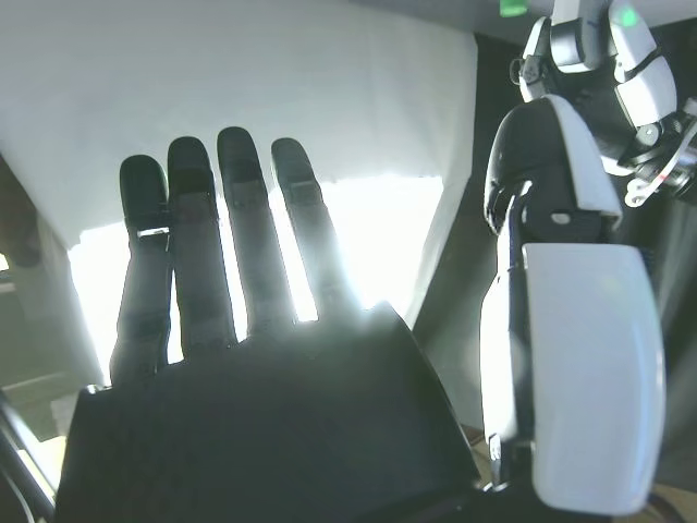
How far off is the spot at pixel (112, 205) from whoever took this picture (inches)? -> 13.8 in
